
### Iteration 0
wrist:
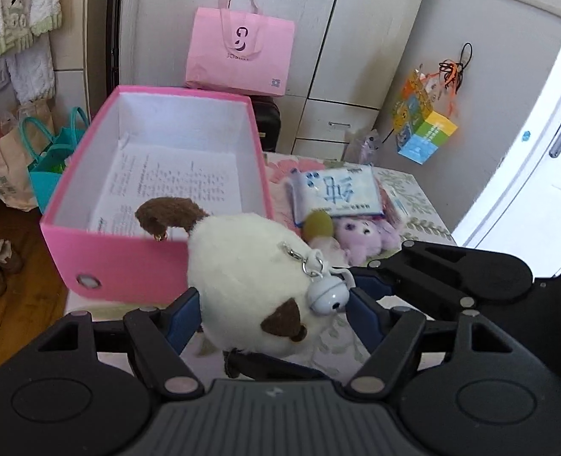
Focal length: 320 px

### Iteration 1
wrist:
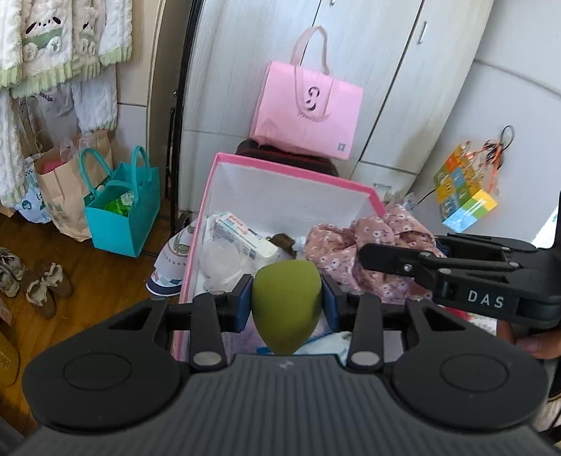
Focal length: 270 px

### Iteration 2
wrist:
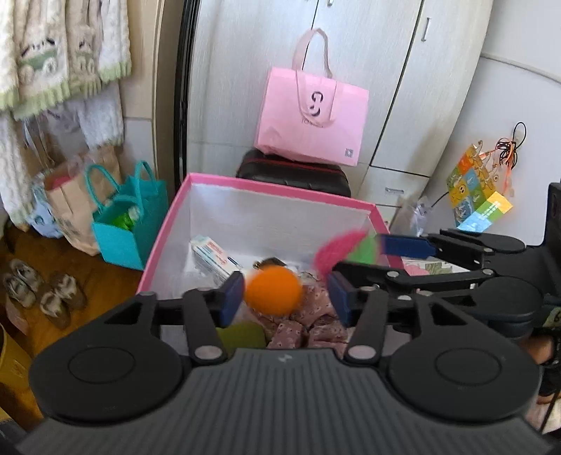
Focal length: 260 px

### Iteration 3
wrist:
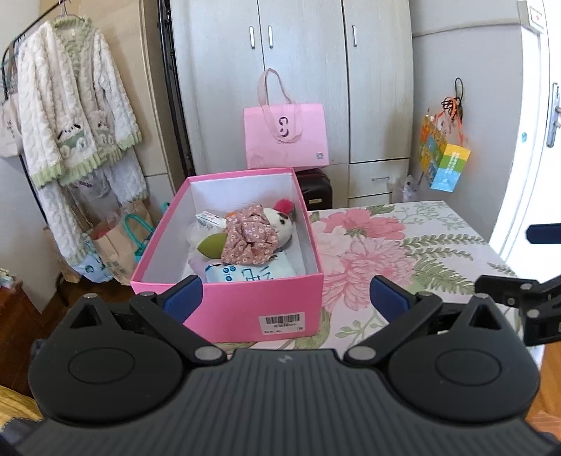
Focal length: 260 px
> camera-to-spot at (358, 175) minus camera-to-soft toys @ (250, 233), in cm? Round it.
87 cm
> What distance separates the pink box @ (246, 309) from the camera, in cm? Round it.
26 cm
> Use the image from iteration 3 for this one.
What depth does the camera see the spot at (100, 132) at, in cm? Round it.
81 cm
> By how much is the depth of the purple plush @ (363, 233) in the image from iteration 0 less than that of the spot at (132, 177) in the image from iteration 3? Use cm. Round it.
69 cm
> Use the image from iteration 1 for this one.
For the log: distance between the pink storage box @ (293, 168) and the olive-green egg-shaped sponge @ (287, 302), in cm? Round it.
21 cm
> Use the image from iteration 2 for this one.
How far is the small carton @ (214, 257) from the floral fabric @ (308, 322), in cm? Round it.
12 cm
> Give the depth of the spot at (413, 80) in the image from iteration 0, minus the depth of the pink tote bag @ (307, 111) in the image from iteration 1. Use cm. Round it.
15 cm
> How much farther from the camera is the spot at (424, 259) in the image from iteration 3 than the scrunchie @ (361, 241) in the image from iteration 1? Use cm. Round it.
21 cm
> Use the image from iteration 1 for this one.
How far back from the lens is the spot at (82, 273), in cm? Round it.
87 cm
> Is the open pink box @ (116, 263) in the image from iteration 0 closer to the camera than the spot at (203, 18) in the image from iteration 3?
yes
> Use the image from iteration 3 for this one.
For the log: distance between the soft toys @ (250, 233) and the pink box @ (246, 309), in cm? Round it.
12 cm
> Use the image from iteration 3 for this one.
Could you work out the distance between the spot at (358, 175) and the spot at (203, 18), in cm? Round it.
100 cm
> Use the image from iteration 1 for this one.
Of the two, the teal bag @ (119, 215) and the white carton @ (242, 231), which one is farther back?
the teal bag
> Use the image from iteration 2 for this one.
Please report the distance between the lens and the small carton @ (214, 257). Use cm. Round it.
26 cm
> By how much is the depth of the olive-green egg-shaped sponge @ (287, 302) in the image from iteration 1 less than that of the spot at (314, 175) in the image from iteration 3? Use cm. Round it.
90 cm
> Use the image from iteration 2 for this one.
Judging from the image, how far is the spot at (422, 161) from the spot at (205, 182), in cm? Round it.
103 cm
